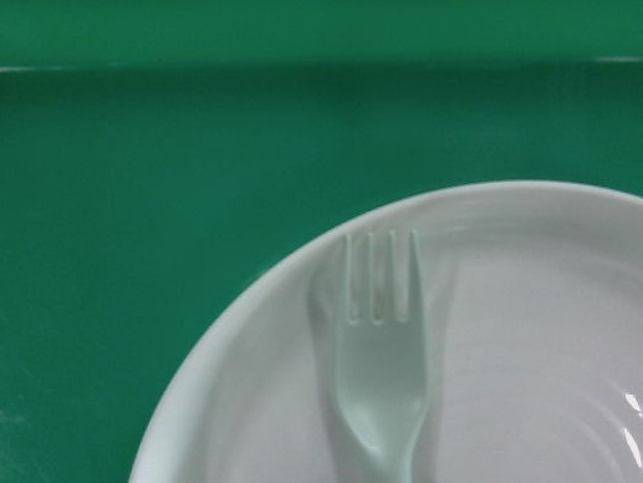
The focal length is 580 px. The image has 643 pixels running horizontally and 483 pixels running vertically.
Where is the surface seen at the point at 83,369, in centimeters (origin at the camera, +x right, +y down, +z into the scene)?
(-6.2, 3.3, 15.3)

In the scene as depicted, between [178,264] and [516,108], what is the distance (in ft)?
0.317

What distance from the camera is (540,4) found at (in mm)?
125

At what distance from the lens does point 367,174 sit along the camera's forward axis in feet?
0.491

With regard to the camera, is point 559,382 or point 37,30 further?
point 559,382

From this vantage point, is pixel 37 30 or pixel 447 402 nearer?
pixel 37 30

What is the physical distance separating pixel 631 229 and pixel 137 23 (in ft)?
0.410

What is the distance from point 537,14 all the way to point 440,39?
22mm

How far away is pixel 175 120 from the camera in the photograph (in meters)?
0.147

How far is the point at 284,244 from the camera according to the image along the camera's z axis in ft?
0.496

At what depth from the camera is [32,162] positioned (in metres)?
0.148

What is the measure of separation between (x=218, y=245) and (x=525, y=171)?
83 mm

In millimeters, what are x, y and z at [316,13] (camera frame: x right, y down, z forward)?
(-1, -50, 127)

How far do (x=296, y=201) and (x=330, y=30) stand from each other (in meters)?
0.043

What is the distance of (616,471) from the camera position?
0.155 m

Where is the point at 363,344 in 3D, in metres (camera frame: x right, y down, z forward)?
(0.011, 0.026, 0.146)

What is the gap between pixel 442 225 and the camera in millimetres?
139

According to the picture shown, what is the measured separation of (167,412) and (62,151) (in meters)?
0.070

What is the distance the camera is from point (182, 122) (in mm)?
148

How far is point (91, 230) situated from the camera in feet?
0.492
